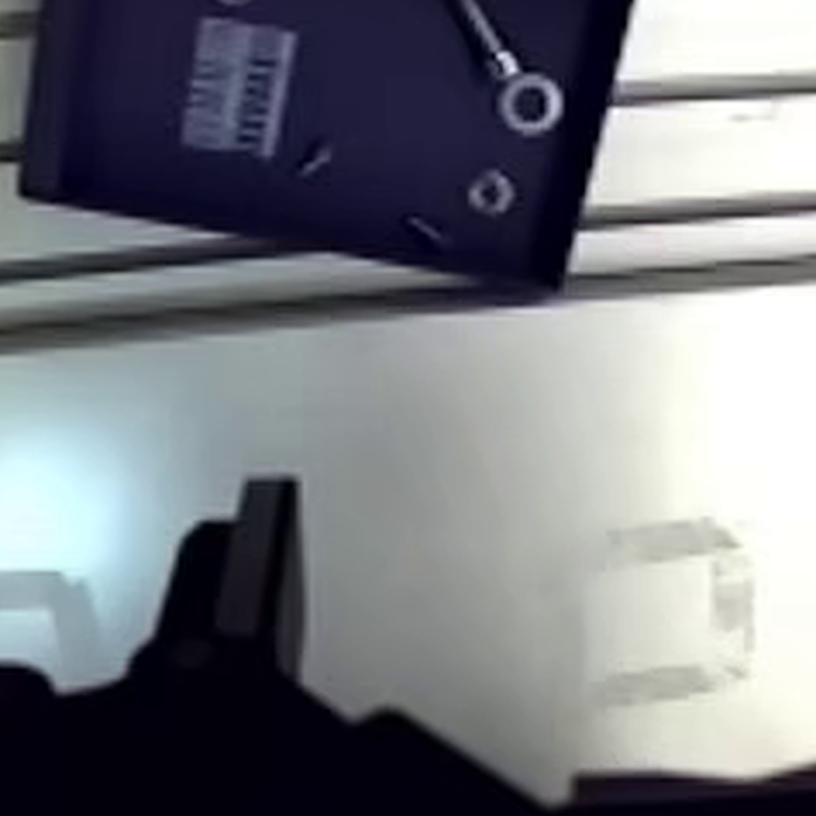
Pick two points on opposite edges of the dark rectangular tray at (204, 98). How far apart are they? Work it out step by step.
Real size: about 21.0 cm
Edge pixels: (38, 26), (600, 129)
Size in pixels = sqrt((600 - 38)^2 + (129 - 26)^2) = 571 px
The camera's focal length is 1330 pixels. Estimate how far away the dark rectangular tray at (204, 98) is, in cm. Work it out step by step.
Distance = focal length * real size / size in pixels = 1330 * 21.0 / 571 = 48.9 cm
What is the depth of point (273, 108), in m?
0.494
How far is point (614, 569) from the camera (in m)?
0.572
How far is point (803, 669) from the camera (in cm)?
59.7
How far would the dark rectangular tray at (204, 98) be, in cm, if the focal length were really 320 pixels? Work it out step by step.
Distance = focal length * real size / size in pixels = 320 * 21.0 / 571 = 11.8 cm
